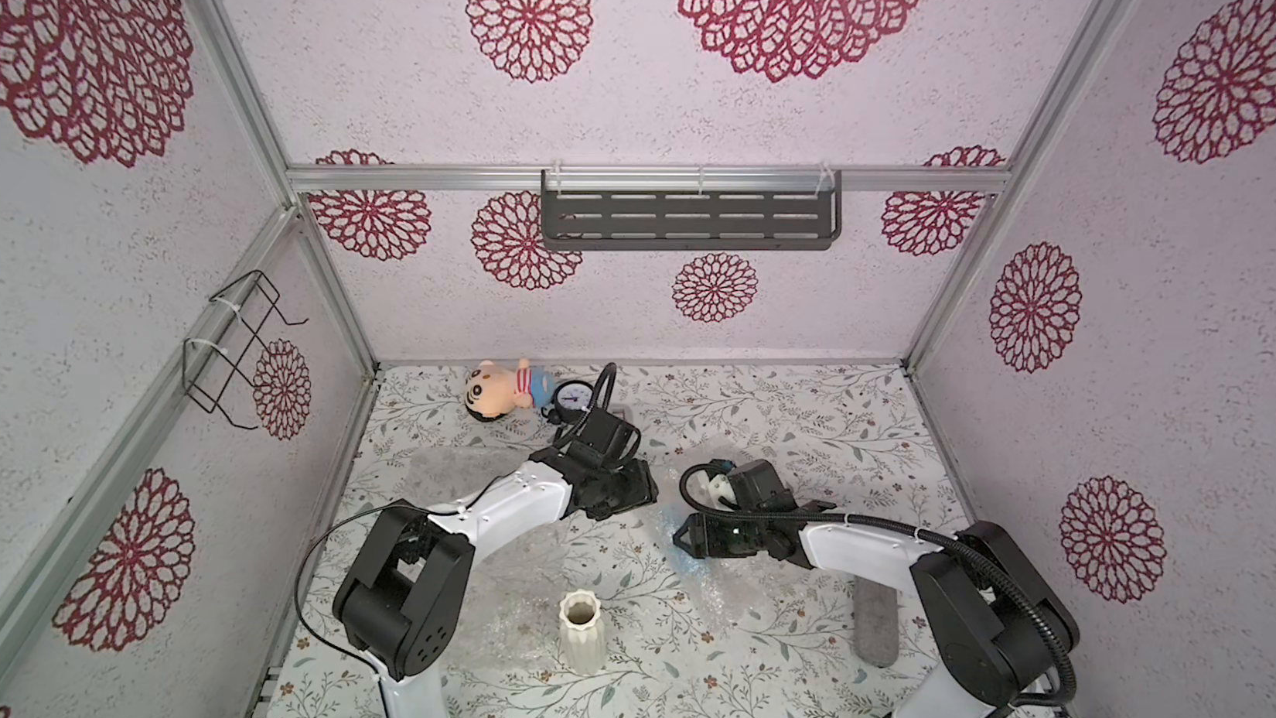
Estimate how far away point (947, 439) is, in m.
1.177
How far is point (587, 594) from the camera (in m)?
0.730
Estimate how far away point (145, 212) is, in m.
0.683
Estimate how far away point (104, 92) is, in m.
0.629
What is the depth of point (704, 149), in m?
0.931
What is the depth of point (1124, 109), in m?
0.763
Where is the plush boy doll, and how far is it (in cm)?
(490, 391), 108.9 cm
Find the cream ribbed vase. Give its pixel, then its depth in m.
(583, 644), 0.732 m
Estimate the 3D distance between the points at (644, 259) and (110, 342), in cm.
79.5
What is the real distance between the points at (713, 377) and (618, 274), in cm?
29.9
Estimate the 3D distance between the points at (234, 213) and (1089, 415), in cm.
128.1
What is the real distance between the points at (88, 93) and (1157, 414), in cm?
128.8
